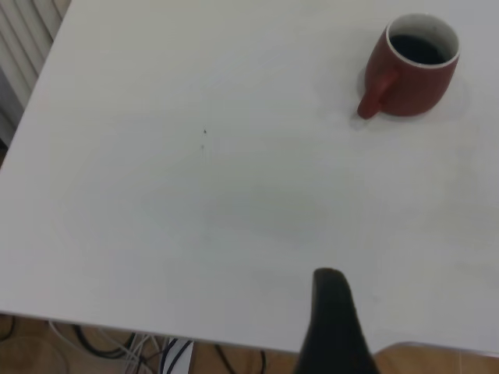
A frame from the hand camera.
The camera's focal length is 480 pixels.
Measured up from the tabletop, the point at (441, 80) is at 0.061 metres.
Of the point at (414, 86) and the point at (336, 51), the point at (336, 51) is lower.
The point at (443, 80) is 0.059 metres above the tabletop.
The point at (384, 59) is 0.070 metres above the tabletop.
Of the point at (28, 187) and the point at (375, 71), the point at (375, 71) is higher.
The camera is 0.476 metres above the tabletop.
